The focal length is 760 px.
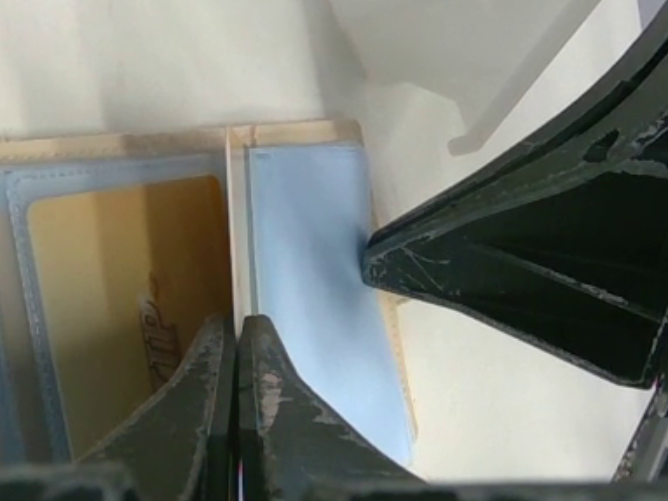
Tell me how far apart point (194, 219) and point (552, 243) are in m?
0.090

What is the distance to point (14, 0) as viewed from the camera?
136 mm

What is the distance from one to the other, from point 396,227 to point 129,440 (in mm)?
143

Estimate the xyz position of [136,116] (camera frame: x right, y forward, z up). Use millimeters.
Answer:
(-43, 160, 29)

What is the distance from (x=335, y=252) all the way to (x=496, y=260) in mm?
43

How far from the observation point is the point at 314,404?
0.099m

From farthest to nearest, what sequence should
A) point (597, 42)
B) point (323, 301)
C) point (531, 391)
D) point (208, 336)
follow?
point (597, 42) → point (531, 391) → point (323, 301) → point (208, 336)

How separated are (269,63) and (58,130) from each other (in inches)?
3.04

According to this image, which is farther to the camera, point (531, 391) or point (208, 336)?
point (531, 391)

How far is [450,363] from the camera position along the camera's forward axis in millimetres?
288

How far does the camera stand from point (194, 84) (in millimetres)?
177

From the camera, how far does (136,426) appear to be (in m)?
0.088

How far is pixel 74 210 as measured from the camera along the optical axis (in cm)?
14.2

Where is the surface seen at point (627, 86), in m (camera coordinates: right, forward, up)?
(0.067, 0.181, 0.038)

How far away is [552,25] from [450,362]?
131 millimetres

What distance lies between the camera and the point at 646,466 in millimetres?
528

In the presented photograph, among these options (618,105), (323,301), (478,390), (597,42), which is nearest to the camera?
(618,105)

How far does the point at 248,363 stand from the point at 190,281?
55 millimetres

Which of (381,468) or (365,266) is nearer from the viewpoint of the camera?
(381,468)

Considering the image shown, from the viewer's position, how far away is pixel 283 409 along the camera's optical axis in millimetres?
96

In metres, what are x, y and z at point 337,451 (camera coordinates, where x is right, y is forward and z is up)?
(0.000, 0.083, -0.022)

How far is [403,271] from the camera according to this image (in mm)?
217
